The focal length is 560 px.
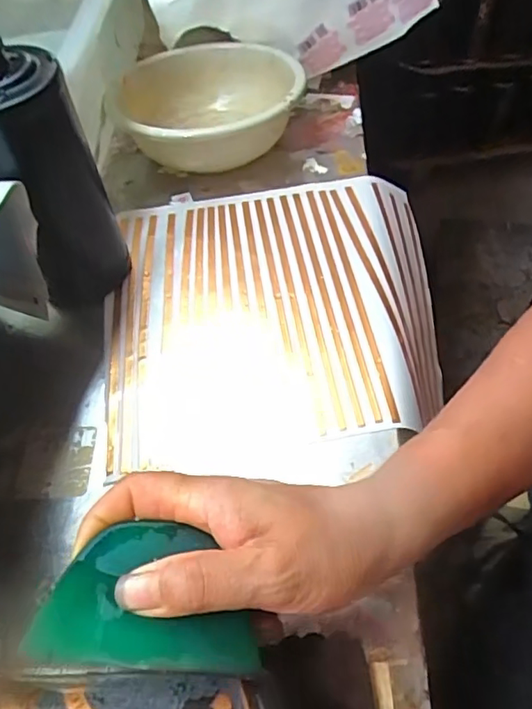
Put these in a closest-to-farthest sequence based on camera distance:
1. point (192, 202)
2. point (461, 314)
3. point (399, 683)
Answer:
point (399, 683) → point (192, 202) → point (461, 314)

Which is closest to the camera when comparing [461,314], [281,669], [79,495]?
[281,669]

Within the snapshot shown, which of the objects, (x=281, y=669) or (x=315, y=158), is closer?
(x=281, y=669)

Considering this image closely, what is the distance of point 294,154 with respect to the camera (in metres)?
0.571

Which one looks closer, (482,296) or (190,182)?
(190,182)

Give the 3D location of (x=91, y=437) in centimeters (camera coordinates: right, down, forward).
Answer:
(-12.1, 5.8, 38.5)

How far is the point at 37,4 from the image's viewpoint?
24.73 inches

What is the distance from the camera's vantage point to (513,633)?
31.1 centimetres

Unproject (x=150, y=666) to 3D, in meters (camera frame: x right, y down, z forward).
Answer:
(-0.042, 0.114, 0.203)

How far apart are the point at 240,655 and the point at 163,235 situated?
0.364 m

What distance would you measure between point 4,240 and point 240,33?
1.165ft

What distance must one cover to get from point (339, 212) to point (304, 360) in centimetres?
16.6

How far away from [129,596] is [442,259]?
106.9cm

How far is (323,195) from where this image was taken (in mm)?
522

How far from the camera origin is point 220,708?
0.187m

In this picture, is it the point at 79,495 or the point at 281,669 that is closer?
the point at 281,669

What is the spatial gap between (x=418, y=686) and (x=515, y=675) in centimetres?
6.8

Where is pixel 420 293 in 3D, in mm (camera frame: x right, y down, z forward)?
(140, -55, 507)

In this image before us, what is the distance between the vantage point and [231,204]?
51.6cm

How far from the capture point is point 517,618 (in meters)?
0.308

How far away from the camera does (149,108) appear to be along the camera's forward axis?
587 millimetres

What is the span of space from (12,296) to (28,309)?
0.015m

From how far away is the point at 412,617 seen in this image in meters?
0.293
